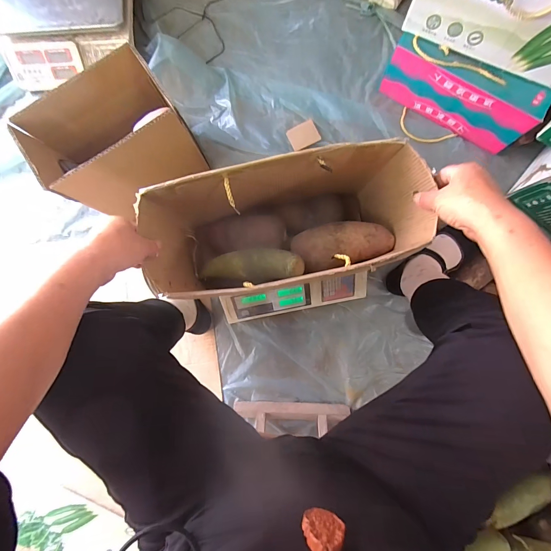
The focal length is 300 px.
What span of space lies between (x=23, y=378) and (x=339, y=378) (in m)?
0.62

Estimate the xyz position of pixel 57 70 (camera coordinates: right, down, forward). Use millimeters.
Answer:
(-565, -531, 775)

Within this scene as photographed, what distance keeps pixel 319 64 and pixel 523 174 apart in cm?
58.8

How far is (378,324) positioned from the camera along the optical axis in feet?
2.33

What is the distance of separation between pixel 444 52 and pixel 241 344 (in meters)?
0.79

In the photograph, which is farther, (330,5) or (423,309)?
(330,5)

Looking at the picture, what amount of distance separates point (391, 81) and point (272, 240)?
53.3cm

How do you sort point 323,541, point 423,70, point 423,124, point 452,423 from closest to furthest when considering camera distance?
point 323,541 → point 452,423 → point 423,70 → point 423,124

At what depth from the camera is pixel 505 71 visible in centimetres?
62.6

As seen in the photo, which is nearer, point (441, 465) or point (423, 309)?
point (441, 465)

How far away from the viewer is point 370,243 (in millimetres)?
492

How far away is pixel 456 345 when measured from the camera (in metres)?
0.35

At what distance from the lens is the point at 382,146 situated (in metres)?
0.39

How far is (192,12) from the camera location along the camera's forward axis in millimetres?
800

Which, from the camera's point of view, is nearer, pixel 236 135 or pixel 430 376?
pixel 430 376

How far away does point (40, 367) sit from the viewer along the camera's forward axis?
0.842 feet

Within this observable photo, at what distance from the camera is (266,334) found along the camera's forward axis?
2.403 ft

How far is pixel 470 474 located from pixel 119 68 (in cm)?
80.9

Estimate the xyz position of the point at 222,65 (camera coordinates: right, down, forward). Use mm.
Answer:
(-142, -558, 796)

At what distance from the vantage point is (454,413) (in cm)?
34.9

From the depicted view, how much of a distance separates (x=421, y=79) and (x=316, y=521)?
2.691 feet

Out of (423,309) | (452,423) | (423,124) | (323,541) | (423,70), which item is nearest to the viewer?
(323,541)

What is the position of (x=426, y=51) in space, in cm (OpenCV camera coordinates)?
(32.4, -48.0, 64.1)
